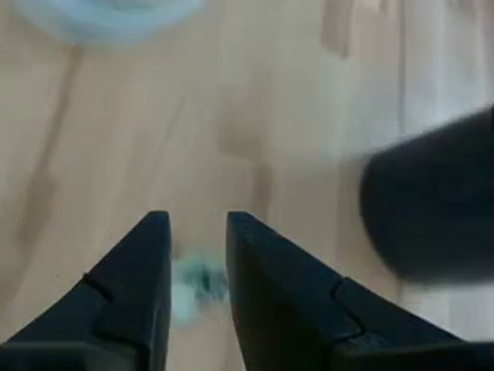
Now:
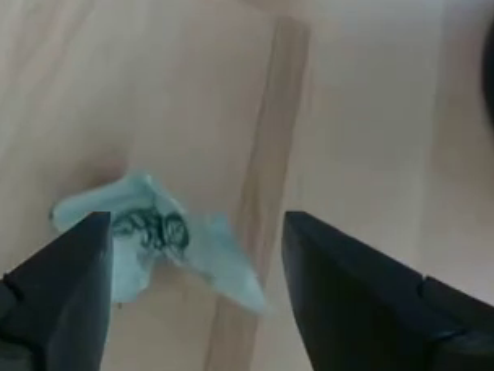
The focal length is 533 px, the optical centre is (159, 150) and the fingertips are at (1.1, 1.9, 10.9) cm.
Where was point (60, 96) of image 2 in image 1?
[149, 204]
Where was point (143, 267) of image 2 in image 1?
[198, 303]
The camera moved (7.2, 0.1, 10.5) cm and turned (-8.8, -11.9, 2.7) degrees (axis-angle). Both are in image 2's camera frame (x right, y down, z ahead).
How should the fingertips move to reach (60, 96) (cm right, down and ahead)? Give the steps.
In image 1: (149, 204)
Lens distortion: small
With the camera's turn undone = (149, 204) rotated by (8.8, 11.9, -2.7) degrees = (262, 120)
Parallax in x = 262 - 60 = 202 px
Pixels from centre = 262 - 159 = 103 px
Depth = (focal length · move right - pixels from centre · move ahead) / parallax = (533 · 7.2 - 103 · 10.5) / 202 = (3837.6 - 1081.5) / 202 = 2756.1 / 202 = 13.6 cm
Right of the camera = (x - centre x) · depth / focal length = (60 - 159) · 13.6 / 533 = -2.5 cm
Down from the camera = (y - centre y) · depth / focal length = (96 - 150) · 13.6 / 533 = -1.4 cm
From the fingertips = (right, down, depth) - fingertips = (-2.5, -1.4, 13.6) - (1.1, 1.9, 10.9) = (-3.6, -3.3, 2.7) cm
Would closing now pinch that exact spot? no
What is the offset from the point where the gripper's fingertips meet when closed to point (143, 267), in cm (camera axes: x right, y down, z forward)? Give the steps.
In image 1: (198, 303)
Lens distortion: small
With the camera's turn undone = (198, 303) rotated by (8.8, 11.9, -2.7) degrees = (315, 217)
Parallax in x = 315 - 143 = 172 px
Pixels from centre = 315 - 159 = 156 px
Depth = (focal length · move right - pixels from centre · move ahead) / parallax = (533 · 7.2 - 156 · 10.5) / 172 = (3837.6 - 1638) / 172 = 2199.6 / 172 = 12.8 cm
Right of the camera = (x - centre x) · depth / focal length = (143 - 159) · 12.8 / 533 = -0.4 cm
Down from the camera = (y - centre y) · depth / focal length = (267 - 150) · 12.8 / 533 = 2.8 cm
From the fingertips = (right, down, depth) - fingertips = (-0.4, 2.8, 12.8) - (1.1, 1.9, 10.9) = (-1.5, 0.9, 1.9) cm
Would closing now pinch that exact spot? maybe
